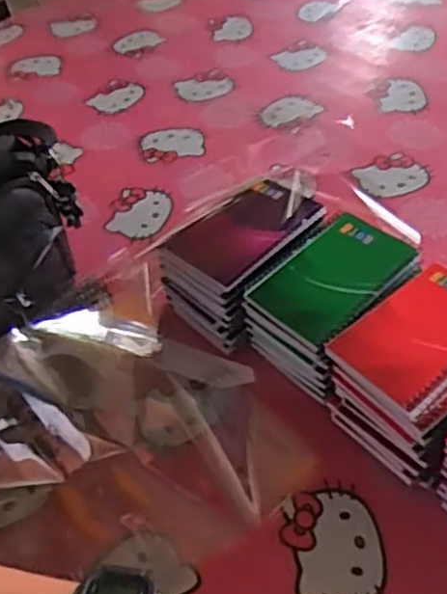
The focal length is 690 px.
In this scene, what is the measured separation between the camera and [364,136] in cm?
81.8

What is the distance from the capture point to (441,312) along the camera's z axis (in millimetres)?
530

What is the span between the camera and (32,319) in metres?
0.63

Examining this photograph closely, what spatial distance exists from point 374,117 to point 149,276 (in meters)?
0.37

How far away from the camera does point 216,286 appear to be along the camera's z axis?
0.58m

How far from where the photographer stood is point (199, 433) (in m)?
0.58

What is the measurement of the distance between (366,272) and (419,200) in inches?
8.89

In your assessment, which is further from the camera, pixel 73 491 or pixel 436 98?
pixel 436 98

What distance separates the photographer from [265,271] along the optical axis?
22.93 inches

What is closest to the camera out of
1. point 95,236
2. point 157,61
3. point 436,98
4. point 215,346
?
point 215,346

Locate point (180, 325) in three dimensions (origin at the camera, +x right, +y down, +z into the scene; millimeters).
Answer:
(-42, 27, 664)

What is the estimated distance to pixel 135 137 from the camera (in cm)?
88.4

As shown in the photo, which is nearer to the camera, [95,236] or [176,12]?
[95,236]

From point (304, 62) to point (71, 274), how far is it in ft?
1.63

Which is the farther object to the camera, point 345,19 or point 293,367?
point 345,19

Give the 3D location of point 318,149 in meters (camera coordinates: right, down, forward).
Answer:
(0.112, -0.174, 0.803)

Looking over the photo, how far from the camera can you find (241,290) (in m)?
0.58

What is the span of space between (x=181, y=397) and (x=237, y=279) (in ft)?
0.39

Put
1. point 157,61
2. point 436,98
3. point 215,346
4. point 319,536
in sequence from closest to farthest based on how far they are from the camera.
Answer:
point 319,536, point 215,346, point 436,98, point 157,61

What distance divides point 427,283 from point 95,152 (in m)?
0.48

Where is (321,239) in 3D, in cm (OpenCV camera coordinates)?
(8.7, -5.1, 60.3)

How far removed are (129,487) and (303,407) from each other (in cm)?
16.0

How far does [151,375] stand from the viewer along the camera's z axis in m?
0.62
